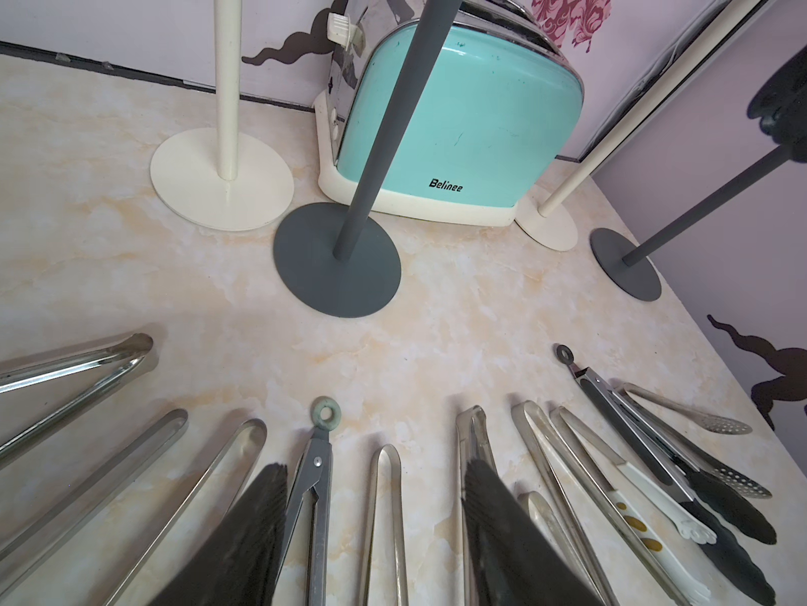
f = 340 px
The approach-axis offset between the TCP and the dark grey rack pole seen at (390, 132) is 20.7 cm.
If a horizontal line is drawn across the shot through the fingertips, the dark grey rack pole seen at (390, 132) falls above it.
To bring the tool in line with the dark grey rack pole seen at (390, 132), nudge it right.
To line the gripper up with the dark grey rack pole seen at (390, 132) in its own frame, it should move 1.4 cm to the right and 7.3 cm up.
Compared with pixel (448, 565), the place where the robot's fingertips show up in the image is higher.
